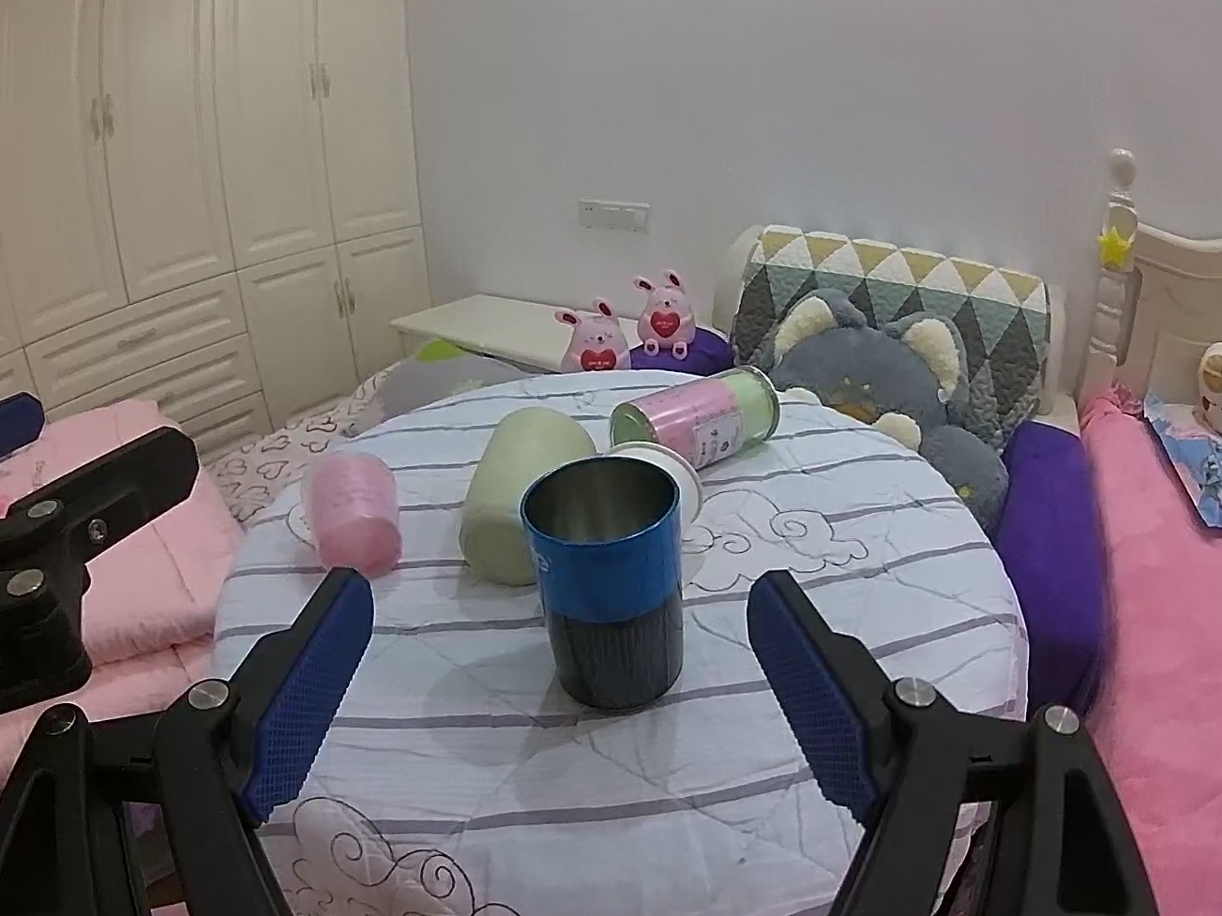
(1) Please work out how wide the blue metal cup at (x=601, y=522) is.
Solution: 5.8 cm
(2) Give me the range from the camera to the pink cup at (x=351, y=502).
Solution: 33.7 cm
(3) What is the depth value of the blue metal cup at (x=601, y=522)?
Solution: 26.5 cm
